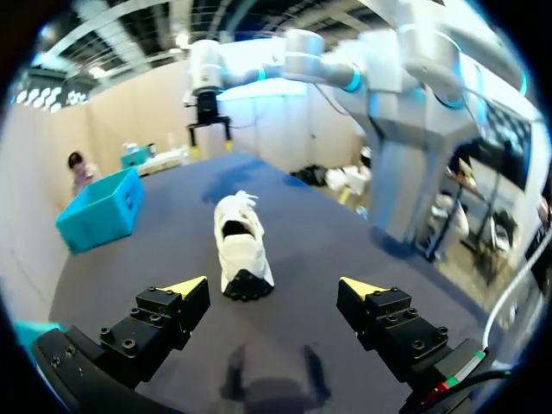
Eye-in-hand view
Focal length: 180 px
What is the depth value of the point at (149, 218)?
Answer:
510 mm
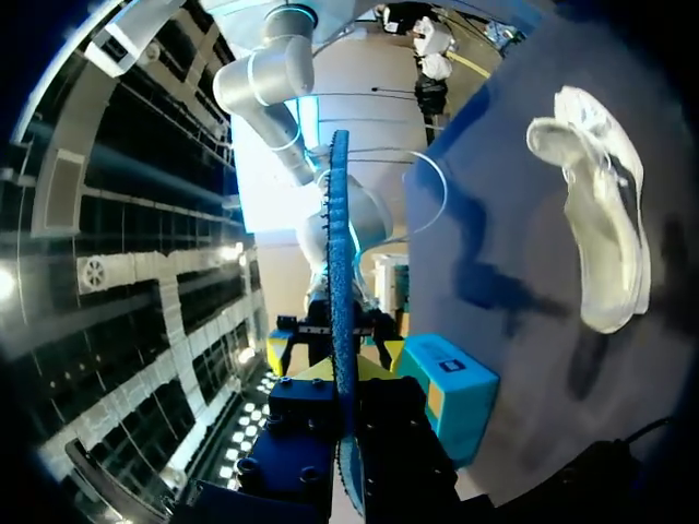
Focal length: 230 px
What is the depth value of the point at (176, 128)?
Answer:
3152 mm
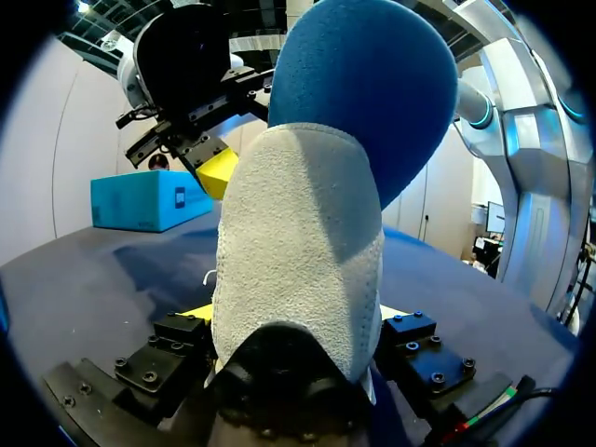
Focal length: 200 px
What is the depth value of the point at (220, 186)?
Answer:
85 mm
